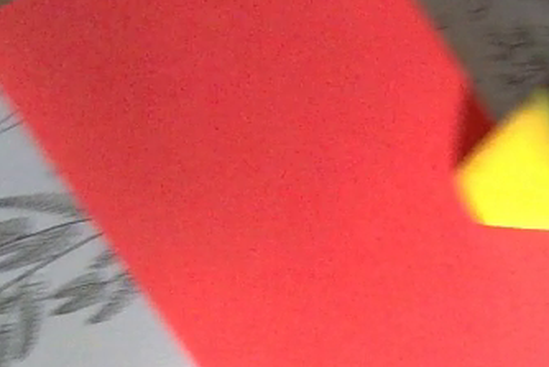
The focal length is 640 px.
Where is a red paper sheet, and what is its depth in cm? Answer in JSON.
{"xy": [242, 92], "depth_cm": 15.8}
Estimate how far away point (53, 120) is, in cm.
14.8
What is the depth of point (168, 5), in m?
0.155
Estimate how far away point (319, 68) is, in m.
0.163
